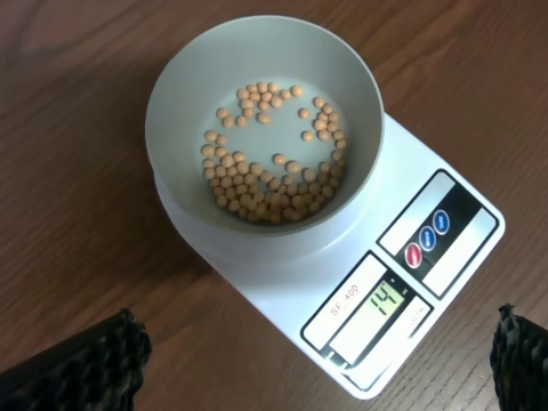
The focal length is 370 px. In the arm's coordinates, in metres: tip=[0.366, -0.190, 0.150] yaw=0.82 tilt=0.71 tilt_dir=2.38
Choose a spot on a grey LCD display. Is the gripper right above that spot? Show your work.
Grey LCD display: pixel (381, 299)
Where the gripper would land: (316, 316)
Offset right in the picture ≈ 0.041 m
Offset up in the picture ≈ 0.011 m
Picture right, in the arm's axes = (cos(yaw), sin(yaw)) = (cos(0.82), sin(0.82)) = (0.682, 0.731)
Picture up, in the arm's axes = (-sin(yaw), cos(yaw)) = (-0.731, 0.682)
Move = offset right * picture right + offset up * picture up = 0.041 * (0.682, 0.731) + 0.011 * (-0.731, 0.682) = (0.020, 0.037) m
Target = tip + move = (0.366, -0.190) + (0.020, 0.037) = (0.386, -0.153) m
Length of the move = sqrt(0.020^2 + 0.037^2) = 0.042 m
Lined up (within 0.02 m)? 0.042 >= 0.02, so no
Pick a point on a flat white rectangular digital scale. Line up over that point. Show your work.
Flat white rectangular digital scale: pixel (284, 284)
Where the gripper would land: (316, 316)
Offset right in the picture ≈ -0.019 m
Offset up in the picture ≈ 0.019 m
Picture right, in the arm's axes = (cos(yaw), sin(yaw)) = (cos(0.82), sin(0.82)) = (0.682, 0.731)
Picture up, in the arm's axes = (-sin(yaw), cos(yaw)) = (-0.731, 0.682)
Move = offset right * picture right + offset up * picture up = -0.019 * (0.682, 0.731) + 0.019 * (-0.731, 0.682) = (-0.027, -0.001) m
Target = tip + move = (0.366, -0.190) + (-0.027, -0.001) = (0.339, -0.191) m
Length of the move = sqrt((-0.027)^2 + (-0.001)^2) = 0.027 m
Already lined up (within 0.02 m)? 0.027 >= 0.02, so no
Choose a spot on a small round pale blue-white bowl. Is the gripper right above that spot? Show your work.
Small round pale blue-white bowl: pixel (182, 79)
Where the gripper would land: (316, 316)
Offset right in the picture ≈ -0.074 m
Offset up in the picture ≈ 0.125 m
Picture right, in the arm's axes = (cos(yaw), sin(yaw)) = (cos(0.82), sin(0.82)) = (0.682, 0.731)
Picture up, in the arm's axes = (-sin(yaw), cos(yaw)) = (-0.731, 0.682)
Move = offset right * picture right + offset up * picture up = -0.074 * (0.682, 0.731) + 0.125 * (-0.731, 0.682) = (-0.142, 0.031) m
Target = tip + move = (0.366, -0.190) + (-0.142, 0.031) = (0.224, -0.159) m
Length of the move = sqrt((-0.142)^2 + 0.031^2) = 0.145 m
Lined up (within 0.02 m)? 0.145 >= 0.02, so no
